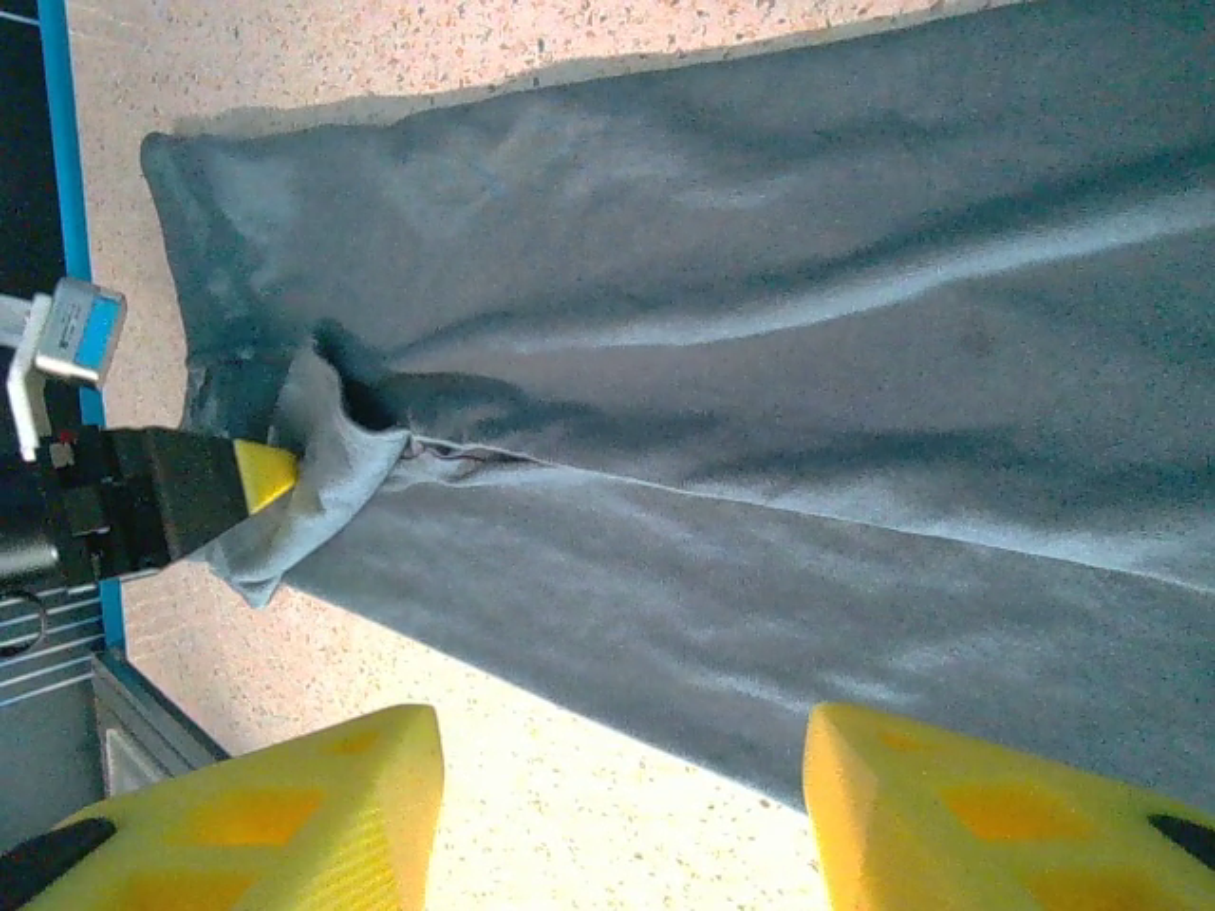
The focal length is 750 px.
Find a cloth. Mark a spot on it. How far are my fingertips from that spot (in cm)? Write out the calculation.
Where the fingertips would meet: pixel (621, 739), depth: about 9.3 cm
Cloth: pixel (790, 378), depth: about 22.1 cm
Ahead = object depth - fingertip depth = 22.1 - 9.3 = 12.8 cm
Right of the fingertips: about 5.2 cm
Down from the fingertips: about -6.0 cm
Distance = sqrt(ahead^2 + right^2 + down^2) = sqrt(12.8^2 + 5.2^2 + (-6.0)^2) = 15.1 cm
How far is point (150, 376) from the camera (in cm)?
49.9
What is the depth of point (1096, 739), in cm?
18.8
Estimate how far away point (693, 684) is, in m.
0.259
